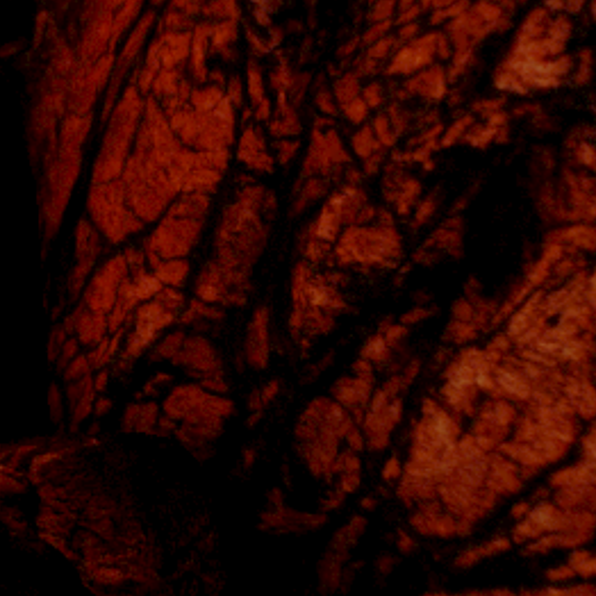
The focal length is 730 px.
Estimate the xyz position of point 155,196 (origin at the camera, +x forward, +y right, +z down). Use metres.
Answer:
(10.91, -2.20, -1.54)

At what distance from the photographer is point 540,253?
8.84m

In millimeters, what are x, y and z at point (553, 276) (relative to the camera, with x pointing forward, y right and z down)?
(8843, 2986, -261)

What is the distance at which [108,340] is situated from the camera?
11.2 metres

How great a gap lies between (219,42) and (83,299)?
4.75m

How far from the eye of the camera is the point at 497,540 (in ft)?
32.9

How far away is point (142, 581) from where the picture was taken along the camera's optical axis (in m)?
9.32

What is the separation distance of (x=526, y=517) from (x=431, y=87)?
18.5 ft

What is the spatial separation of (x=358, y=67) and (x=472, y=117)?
1.87 metres

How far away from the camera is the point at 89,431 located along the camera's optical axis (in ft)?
36.6

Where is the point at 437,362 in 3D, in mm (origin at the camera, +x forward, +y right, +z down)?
(9672, 1781, 841)

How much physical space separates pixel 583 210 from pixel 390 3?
3848mm

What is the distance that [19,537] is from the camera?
32.7ft

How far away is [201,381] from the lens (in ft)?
35.1

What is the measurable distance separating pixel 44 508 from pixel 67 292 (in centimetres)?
450

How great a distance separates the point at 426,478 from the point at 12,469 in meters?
5.55

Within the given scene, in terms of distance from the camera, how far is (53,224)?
13.9m

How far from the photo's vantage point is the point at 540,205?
28.6 feet
